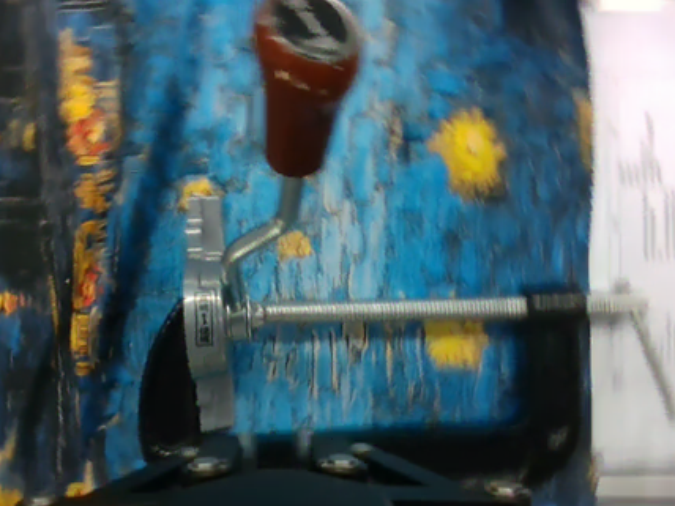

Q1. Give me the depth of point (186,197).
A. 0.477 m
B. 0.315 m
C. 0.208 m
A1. A.

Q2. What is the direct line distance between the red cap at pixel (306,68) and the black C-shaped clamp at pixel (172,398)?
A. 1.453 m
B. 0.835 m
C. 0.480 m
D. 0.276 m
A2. D.

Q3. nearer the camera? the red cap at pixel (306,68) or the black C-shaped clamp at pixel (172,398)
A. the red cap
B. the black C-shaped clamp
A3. A.

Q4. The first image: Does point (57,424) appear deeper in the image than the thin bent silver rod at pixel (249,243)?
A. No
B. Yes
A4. B.

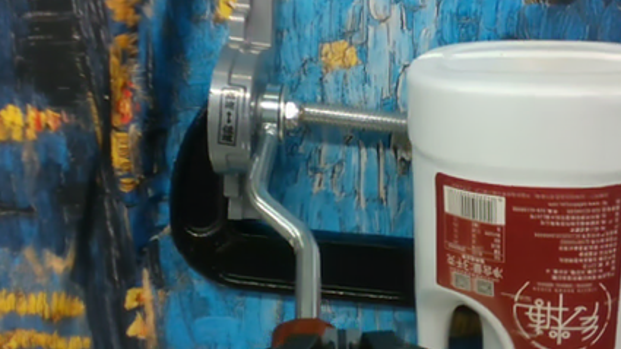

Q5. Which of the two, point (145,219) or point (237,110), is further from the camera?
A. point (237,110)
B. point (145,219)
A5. B.

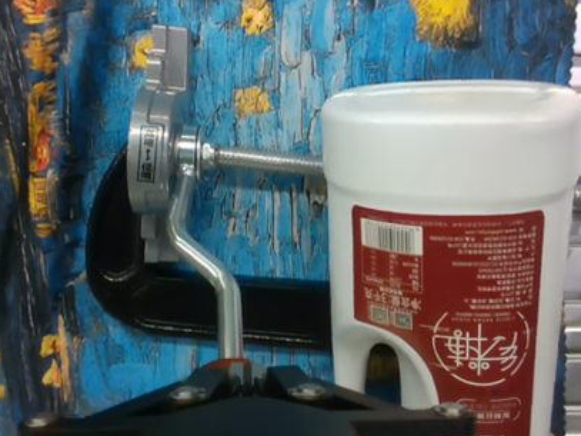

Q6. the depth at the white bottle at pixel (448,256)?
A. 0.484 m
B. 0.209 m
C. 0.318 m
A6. C.

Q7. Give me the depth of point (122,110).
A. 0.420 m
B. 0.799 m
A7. A.

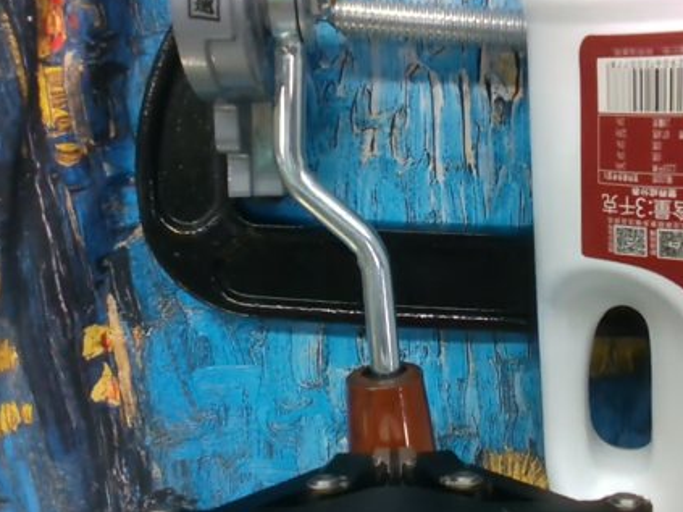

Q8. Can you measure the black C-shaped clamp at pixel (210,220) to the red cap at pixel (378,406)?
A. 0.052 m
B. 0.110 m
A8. B.

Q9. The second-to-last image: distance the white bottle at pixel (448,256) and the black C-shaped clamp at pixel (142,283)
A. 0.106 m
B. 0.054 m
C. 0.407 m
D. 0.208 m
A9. D.

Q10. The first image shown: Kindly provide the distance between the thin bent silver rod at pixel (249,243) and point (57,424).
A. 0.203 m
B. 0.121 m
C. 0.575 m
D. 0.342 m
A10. A.

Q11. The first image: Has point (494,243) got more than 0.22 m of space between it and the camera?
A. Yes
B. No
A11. A.

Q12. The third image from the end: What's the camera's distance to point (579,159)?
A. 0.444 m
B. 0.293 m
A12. B.

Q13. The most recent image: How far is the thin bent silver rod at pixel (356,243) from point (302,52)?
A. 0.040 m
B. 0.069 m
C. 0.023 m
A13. B.

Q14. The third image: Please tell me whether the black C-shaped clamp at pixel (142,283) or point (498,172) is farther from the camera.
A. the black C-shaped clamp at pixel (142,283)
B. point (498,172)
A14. A.

